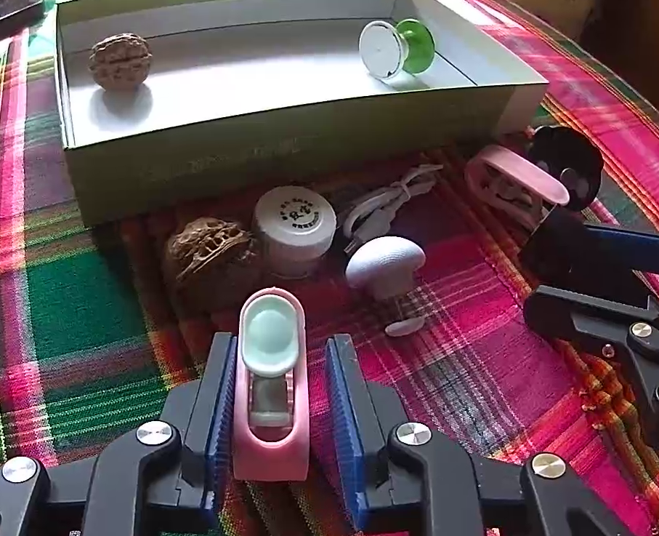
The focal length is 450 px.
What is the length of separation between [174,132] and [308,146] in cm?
5.4

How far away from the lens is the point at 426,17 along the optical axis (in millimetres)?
275

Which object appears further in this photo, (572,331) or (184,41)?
(184,41)

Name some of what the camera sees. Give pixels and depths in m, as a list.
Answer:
- green spool (395, 46): 0.217 m
- white jar (294, 227): 0.139 m
- green-and-white box (280, 147): 0.157 m
- walnut (120, 60): 0.175 m

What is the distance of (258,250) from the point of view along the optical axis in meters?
0.135

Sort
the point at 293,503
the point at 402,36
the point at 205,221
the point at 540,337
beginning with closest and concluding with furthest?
the point at 293,503 → the point at 205,221 → the point at 540,337 → the point at 402,36

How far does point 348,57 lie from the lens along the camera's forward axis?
0.251 metres

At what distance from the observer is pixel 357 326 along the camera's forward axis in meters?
0.145

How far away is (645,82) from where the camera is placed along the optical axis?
797 mm

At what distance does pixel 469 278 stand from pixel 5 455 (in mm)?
167

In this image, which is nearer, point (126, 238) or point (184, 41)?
point (126, 238)

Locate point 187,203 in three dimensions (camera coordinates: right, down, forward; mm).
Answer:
(-52, -24, 158)

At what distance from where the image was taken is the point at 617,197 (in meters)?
0.229

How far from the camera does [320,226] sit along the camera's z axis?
0.142 metres

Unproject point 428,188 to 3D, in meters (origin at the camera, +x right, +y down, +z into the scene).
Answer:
(0.042, -0.033, 0.183)

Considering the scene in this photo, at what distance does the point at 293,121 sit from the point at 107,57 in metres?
0.103

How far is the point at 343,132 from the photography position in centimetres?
16.7

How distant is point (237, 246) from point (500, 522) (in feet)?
0.323
